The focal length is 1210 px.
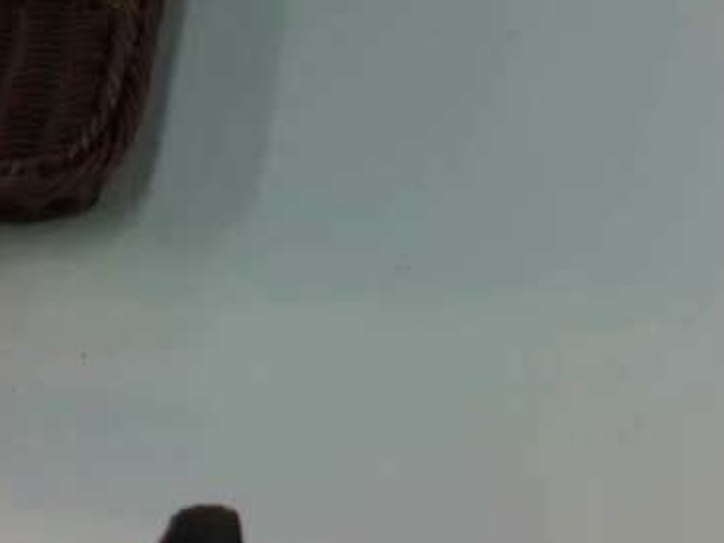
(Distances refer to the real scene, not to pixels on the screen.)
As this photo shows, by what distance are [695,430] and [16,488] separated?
24.3 cm

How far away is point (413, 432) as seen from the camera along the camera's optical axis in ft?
1.456

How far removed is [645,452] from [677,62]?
0.692ft

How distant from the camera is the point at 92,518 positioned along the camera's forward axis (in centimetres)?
42.0

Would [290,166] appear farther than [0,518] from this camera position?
Yes

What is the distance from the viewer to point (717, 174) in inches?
20.68

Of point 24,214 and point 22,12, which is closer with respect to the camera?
point 24,214

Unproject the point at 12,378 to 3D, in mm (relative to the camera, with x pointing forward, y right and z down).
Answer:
(456, -132, 41)

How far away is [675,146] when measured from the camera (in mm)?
536

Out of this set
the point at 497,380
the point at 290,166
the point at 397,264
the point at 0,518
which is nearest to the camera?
the point at 0,518

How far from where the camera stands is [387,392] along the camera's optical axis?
454 mm

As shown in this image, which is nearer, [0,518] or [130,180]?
[0,518]

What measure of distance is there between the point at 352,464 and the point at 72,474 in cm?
10.0

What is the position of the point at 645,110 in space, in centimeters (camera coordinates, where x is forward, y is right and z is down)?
(55.0, 12.6, -7.2)

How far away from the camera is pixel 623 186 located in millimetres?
520

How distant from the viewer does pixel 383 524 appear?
0.421 meters

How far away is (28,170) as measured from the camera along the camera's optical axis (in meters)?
0.441

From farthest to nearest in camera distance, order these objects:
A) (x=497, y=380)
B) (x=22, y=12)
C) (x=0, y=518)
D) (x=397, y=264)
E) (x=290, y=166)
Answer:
(x=22, y=12)
(x=290, y=166)
(x=397, y=264)
(x=497, y=380)
(x=0, y=518)

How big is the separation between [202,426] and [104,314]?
67 millimetres

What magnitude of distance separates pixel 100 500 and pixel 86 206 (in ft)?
0.421

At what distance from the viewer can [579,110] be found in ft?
1.803

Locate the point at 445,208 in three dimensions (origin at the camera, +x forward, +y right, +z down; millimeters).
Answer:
(512, 35, -26)

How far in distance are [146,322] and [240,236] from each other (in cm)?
5.6
